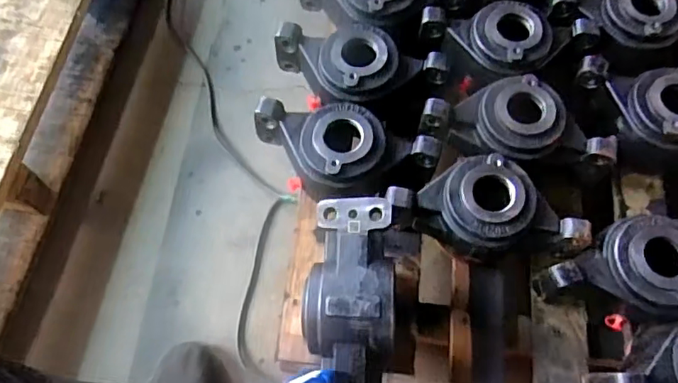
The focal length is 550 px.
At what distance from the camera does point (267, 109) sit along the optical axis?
2.193 ft

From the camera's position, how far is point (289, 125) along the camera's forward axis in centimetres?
67.0

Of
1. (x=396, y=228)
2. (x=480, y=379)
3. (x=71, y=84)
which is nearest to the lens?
(x=480, y=379)

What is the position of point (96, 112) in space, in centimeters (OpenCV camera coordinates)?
(-39.1, -12.7, 87.3)

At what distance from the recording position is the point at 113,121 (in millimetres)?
873

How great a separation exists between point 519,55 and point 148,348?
2.037ft

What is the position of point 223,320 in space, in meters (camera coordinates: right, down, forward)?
(-0.161, 0.180, 0.758)

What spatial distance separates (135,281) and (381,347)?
0.410 meters

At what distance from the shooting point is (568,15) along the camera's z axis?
2.452ft

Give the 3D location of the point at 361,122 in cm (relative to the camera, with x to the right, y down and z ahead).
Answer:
(2.7, -8.2, 65.0)

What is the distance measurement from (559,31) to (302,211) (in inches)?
16.62

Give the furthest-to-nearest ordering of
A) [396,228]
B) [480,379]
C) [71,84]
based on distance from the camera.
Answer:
[71,84]
[396,228]
[480,379]

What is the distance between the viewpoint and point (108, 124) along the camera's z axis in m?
0.870

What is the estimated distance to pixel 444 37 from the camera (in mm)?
736

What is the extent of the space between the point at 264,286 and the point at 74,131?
0.394m

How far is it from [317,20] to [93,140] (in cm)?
41.5

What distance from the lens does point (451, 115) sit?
683 millimetres

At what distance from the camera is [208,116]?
34.42 inches

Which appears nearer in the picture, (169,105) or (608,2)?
(608,2)

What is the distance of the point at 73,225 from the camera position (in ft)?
2.644

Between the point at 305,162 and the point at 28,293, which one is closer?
the point at 305,162

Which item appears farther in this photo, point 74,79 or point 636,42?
point 74,79

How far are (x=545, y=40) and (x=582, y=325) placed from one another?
1.161 ft
